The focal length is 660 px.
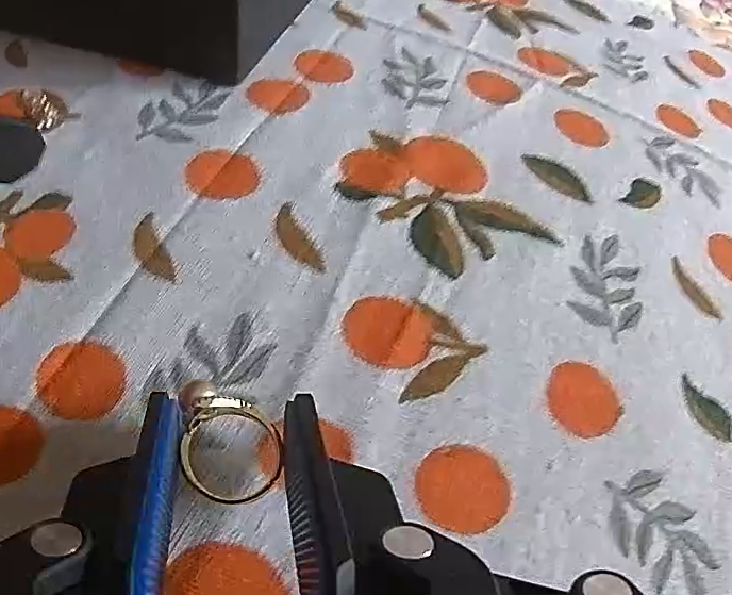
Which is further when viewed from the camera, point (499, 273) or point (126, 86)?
point (126, 86)

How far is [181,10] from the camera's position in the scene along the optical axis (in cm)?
18.6

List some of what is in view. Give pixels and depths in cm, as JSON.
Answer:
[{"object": "pearl", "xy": [228, 450], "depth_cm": 13.3}]

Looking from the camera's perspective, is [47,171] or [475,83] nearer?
[47,171]

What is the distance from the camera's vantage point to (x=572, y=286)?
17.6cm

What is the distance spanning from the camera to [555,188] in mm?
200

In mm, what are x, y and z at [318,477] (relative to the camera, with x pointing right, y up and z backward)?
(-6, -27, -96)

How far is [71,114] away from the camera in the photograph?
189 millimetres

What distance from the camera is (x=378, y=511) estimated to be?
9.2 centimetres

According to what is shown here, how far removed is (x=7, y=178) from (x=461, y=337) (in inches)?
4.77

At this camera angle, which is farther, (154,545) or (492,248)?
(492,248)

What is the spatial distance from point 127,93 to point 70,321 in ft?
0.30

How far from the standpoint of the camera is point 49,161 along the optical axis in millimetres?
175

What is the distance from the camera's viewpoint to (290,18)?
0.754 ft

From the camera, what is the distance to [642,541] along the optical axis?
13.4 cm

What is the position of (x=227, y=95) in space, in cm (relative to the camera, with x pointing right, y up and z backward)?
(-4.4, 6.6, -20.4)

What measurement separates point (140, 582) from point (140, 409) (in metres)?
0.07
